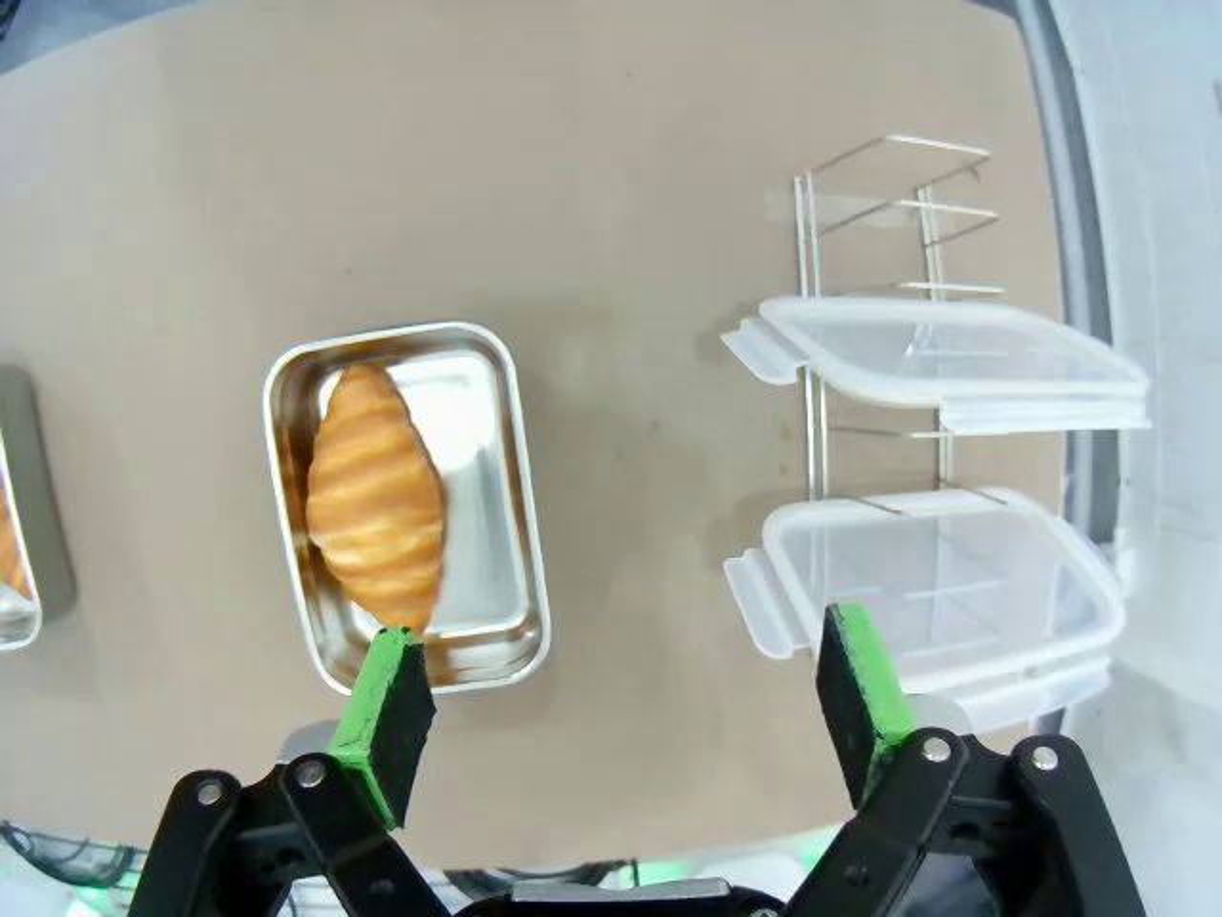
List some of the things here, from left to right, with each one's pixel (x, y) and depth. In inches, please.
- metal tray: [27, 491], 13.2 in
- croissant: [375, 509], 13.1 in
- metal tray: [489, 627], 15.6 in
- white wire rack: [942, 224], 15.6 in
- clear plastic lid: [959, 589], 12.8 in
- clear plastic lid: [986, 367], 10.4 in

